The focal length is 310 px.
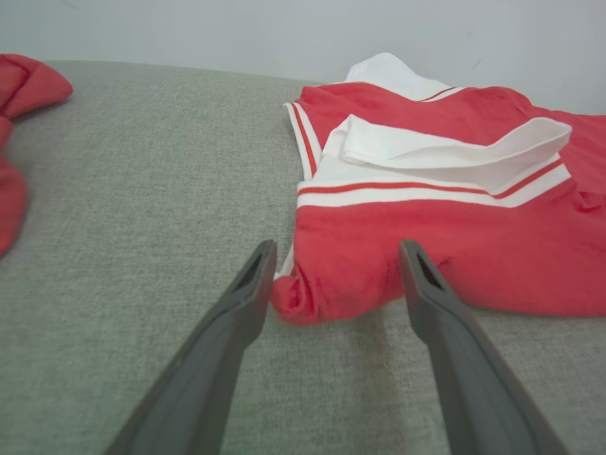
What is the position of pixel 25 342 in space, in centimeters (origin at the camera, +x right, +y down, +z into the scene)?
(-8.9, 3.7, 10.0)

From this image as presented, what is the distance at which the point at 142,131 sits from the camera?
19.1 cm

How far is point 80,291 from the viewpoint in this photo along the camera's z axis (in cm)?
11.3

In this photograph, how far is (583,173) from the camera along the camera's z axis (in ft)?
0.626

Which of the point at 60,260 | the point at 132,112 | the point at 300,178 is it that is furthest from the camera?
the point at 132,112

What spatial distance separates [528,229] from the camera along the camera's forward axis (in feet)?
0.471

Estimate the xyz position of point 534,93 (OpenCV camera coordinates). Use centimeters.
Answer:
(38.6, -22.5, 46.8)

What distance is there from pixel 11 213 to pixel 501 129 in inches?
11.60

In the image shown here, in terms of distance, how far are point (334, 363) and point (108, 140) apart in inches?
6.78

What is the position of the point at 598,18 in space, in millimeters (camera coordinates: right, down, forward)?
(435, -313, 392)

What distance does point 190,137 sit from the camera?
191mm

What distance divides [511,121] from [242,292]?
10.27 inches

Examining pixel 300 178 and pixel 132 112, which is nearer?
pixel 300 178

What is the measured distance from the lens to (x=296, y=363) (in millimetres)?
103

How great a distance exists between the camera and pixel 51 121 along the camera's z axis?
194mm

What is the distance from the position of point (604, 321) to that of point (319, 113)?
0.207 metres

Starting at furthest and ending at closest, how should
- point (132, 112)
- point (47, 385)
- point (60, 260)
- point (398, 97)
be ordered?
point (398, 97) > point (132, 112) > point (60, 260) > point (47, 385)

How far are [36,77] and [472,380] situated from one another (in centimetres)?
27.1

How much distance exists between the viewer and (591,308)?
0.125 metres

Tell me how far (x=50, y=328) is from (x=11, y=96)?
6.45 inches

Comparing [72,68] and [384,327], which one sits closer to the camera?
[384,327]

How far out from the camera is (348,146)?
16.5 cm

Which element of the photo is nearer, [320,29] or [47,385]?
[47,385]
